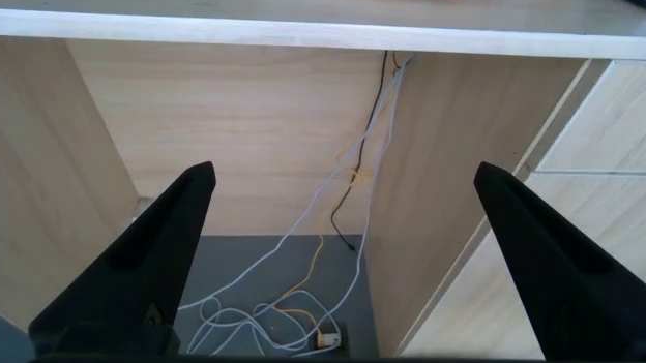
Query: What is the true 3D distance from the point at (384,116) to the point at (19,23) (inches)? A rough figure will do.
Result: 29 in
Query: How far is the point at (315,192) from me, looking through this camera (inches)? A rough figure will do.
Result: 43 in
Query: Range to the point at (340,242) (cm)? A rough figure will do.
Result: 123 cm
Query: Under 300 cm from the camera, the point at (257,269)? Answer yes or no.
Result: yes
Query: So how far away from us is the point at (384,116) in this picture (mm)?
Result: 866 mm
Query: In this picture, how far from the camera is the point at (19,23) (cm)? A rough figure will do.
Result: 24 cm
